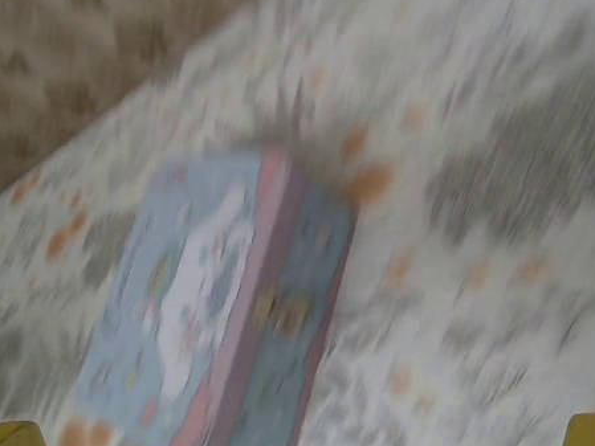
Looking at this photo, what's the depth of the point at x=459, y=81? In centimeters, please. -> Roughly 33.0cm.
i need the depth for the point at x=229, y=401
In centimeters, please. -> Roughly 25.2cm.
Can you tell how far the point at x=593, y=430 is from the camera? In centimeters, please. -> Roughly 8.3cm.
In this picture, how far from the camera is the point at x=471, y=94? In centimeters, please. -> Roughly 32.0cm.
The point at x=267, y=72 is how far from the point at x=593, y=430? In centimeters, please. -> Roughly 42.1cm.
Which of these two is further from the camera: the point at x=267, y=72, the point at x=39, y=241? -> The point at x=39, y=241.
Less than 10cm between the lens and the point at x=411, y=312? -> No.
Find the distance between the point at x=471, y=94 and the point at x=459, y=81. In centimeters, please. -> Roughly 1.5cm.
